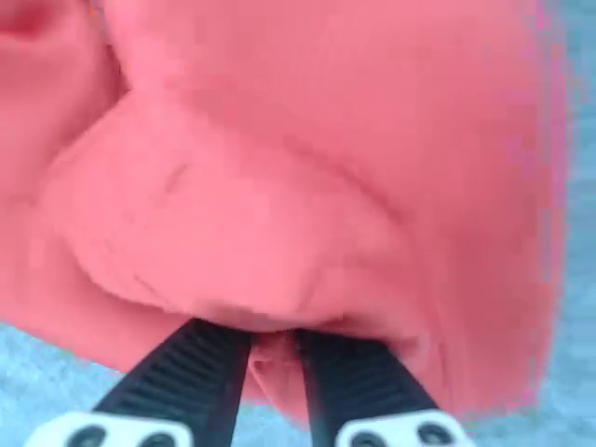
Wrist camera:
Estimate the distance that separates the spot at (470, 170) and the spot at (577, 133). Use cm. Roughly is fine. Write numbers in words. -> three centimetres
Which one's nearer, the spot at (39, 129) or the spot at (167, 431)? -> the spot at (167, 431)
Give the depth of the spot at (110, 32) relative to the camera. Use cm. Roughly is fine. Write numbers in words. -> eleven centimetres
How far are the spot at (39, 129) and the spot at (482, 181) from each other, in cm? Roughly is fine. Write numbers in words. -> thirteen centimetres
